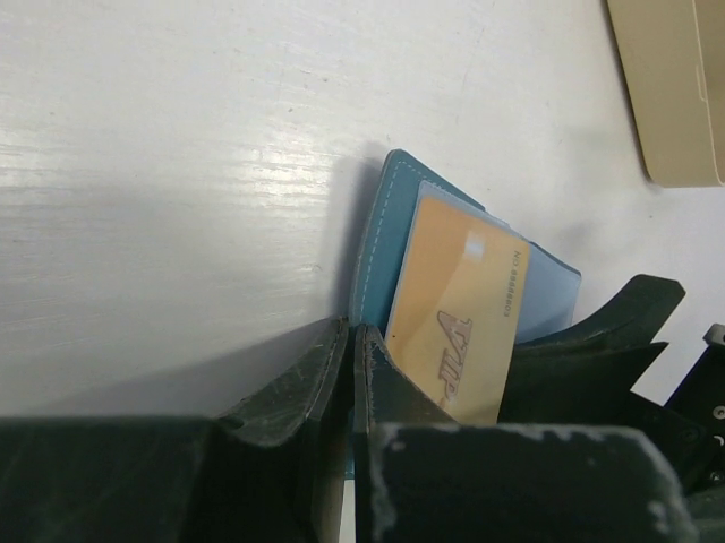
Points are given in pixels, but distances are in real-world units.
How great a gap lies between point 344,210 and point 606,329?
0.400 ft

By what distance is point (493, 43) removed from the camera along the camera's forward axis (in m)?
0.206

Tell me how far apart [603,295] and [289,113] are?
0.245 m

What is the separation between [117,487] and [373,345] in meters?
0.091

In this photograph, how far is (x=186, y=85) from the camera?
11.8cm

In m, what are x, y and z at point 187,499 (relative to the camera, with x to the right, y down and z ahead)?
(-0.012, 0.015, 0.032)

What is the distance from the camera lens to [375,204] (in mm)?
152

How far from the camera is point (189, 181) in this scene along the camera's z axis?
12.0cm

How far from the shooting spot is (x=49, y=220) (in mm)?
100

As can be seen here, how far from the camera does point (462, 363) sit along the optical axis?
0.163 meters

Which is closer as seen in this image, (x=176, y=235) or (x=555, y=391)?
(x=176, y=235)

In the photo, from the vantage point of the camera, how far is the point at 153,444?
33 mm

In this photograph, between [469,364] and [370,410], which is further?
[469,364]

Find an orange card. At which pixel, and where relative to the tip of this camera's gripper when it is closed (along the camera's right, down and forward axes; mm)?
(457, 317), offset (33, -3, 13)

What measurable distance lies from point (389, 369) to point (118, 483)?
75mm

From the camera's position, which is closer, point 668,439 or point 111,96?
point 111,96

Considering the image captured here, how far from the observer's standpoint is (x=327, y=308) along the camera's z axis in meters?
0.152

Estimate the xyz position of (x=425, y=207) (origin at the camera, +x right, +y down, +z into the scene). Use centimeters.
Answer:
(2.0, -2.0, 15.7)
